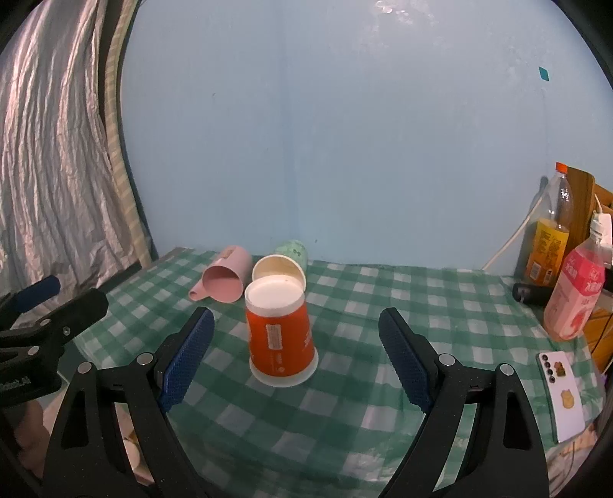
<question>the orange cup near (x=284, y=358) broader than 1 in
A: No B: Yes</question>
<answer>B: Yes</answer>
<question>Please report the distance between the lens and the orange cup near (x=284, y=358).
A: 15.3 in B: 8.9 in</question>
<answer>B: 8.9 in</answer>
